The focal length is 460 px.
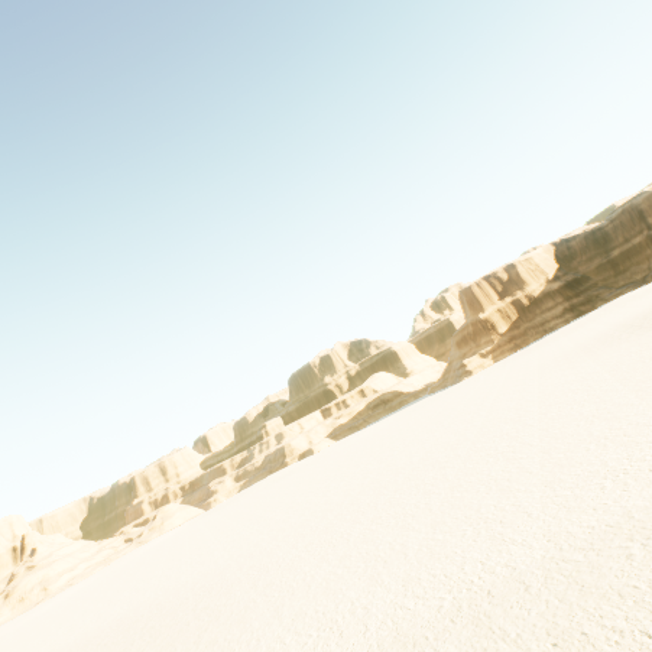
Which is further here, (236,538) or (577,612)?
(236,538)

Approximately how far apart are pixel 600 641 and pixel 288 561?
1550 cm

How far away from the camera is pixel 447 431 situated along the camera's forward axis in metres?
35.0

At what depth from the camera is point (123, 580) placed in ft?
154

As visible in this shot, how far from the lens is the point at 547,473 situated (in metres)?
15.2

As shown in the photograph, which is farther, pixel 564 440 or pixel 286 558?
pixel 286 558

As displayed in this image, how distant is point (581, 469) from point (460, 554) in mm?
4641

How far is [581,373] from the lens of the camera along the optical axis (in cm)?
3052

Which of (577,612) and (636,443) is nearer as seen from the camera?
(577,612)

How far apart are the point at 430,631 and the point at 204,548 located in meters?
35.1

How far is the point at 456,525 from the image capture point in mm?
14481

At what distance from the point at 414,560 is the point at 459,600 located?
353 cm

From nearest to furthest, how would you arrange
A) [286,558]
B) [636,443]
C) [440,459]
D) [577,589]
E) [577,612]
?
1. [577,612]
2. [577,589]
3. [636,443]
4. [286,558]
5. [440,459]

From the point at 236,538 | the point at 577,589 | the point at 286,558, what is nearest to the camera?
the point at 577,589

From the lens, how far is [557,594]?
8.55 m

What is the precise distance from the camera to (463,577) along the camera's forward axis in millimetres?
10862

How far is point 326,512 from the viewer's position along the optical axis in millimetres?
27271

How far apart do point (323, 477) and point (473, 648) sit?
40236mm

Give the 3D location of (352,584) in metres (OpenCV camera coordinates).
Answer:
(0.68, 7.71, 13.72)

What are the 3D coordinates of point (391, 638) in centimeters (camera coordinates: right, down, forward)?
(128, 651, 967)

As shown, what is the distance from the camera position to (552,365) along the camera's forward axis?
4265cm

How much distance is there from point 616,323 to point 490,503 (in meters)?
43.2

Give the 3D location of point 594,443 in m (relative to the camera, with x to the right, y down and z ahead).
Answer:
(8.47, 3.83, 15.89)
